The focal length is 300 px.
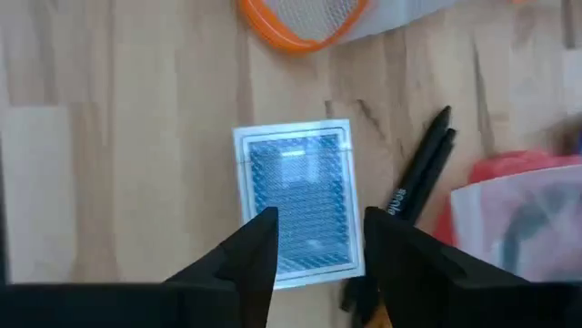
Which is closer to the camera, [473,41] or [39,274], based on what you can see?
[39,274]

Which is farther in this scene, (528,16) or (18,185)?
(528,16)

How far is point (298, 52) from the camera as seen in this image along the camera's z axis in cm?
18.2

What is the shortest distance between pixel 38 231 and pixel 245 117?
13.4cm

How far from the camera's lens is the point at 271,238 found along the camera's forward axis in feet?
0.283

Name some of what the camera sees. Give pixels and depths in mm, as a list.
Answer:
- blue card box (298,197): 166 mm

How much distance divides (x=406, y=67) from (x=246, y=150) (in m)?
0.120

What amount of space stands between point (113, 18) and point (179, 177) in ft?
0.331

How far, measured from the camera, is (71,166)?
16.9 centimetres

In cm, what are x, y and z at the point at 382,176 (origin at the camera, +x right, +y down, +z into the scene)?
(5.9, 0.7, 19.3)

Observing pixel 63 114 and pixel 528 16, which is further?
pixel 528 16

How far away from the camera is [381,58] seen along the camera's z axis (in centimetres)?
19.3

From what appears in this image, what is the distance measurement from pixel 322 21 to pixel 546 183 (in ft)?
0.554

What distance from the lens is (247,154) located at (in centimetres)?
16.3

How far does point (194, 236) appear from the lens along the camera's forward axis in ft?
0.581

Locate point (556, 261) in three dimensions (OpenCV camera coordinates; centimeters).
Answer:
(15.8, 5.7, 17.5)

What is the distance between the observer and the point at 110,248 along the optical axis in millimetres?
171

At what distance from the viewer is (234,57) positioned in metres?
0.181
